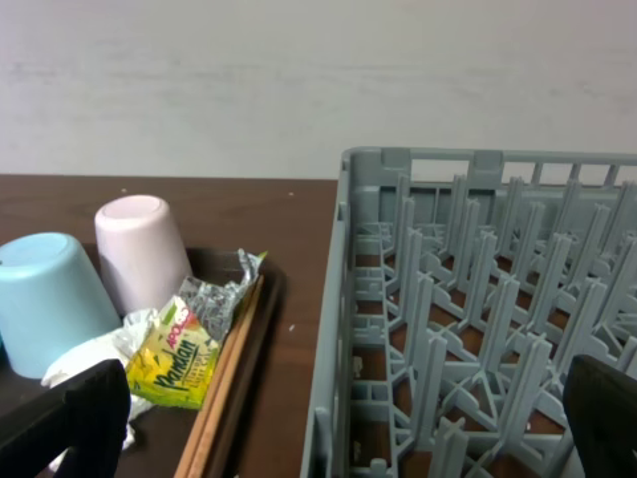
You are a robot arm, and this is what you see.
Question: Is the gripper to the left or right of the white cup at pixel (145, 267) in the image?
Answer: right

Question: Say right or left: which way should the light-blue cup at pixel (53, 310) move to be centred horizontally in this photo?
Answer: right

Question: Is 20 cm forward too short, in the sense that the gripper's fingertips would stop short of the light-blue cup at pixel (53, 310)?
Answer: no

